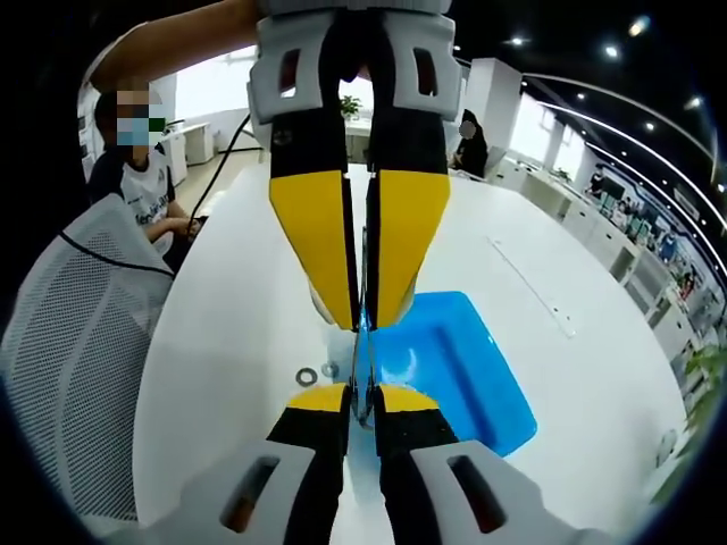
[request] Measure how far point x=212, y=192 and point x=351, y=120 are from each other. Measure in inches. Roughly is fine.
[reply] That's roughly 73 in.
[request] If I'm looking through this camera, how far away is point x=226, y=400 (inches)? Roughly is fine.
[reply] Maybe 7 in.
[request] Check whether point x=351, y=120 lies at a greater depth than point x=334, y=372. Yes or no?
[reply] yes
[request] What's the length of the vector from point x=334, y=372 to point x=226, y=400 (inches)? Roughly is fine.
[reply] Close to 4 in.
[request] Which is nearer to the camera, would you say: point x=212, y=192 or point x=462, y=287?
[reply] It looks like point x=462, y=287 is nearer.
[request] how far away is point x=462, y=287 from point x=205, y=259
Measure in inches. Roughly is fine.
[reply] Straight line: 15 in.
